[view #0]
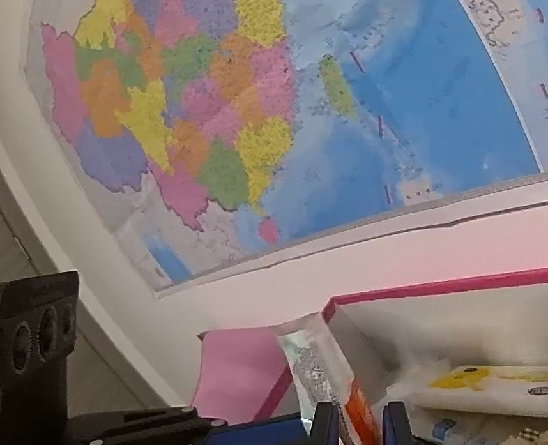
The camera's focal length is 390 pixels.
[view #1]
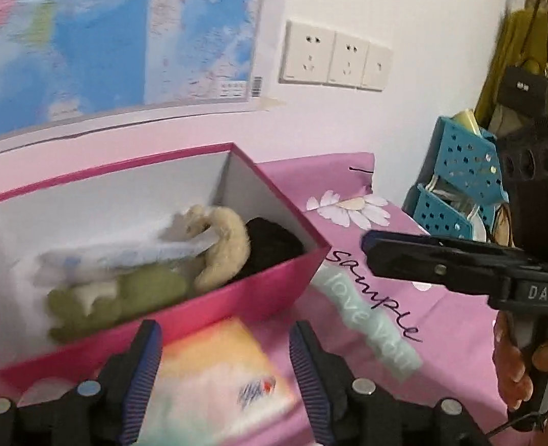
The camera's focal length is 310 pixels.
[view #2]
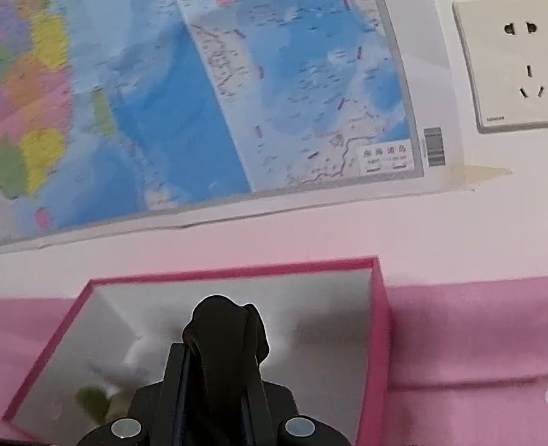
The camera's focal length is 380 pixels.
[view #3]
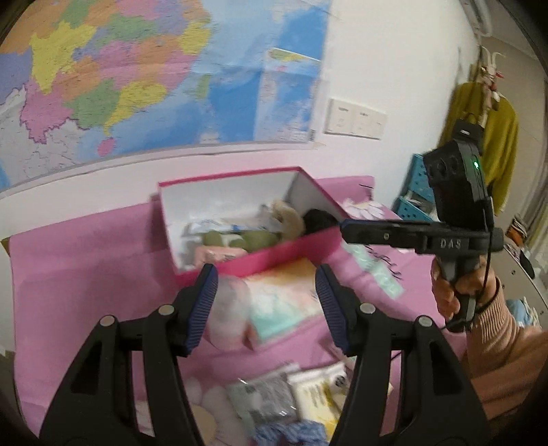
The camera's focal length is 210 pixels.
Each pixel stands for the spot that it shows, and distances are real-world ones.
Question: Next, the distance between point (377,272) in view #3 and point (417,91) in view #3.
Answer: Around 67.0 cm.

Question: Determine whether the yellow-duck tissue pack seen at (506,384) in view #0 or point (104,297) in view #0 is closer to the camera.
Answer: The yellow-duck tissue pack seen at (506,384) in view #0.

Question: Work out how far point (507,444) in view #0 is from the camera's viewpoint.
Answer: Around 13.2 cm.

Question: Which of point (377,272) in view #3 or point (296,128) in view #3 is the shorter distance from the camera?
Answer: Point (377,272) in view #3.

